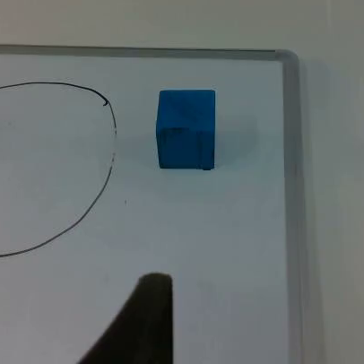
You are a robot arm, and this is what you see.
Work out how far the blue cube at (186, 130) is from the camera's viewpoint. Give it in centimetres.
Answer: The blue cube at (186, 130) is at a depth of 44.7 centimetres.
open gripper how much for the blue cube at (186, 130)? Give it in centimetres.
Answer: The true width of the blue cube at (186, 130) is 4.9 centimetres.
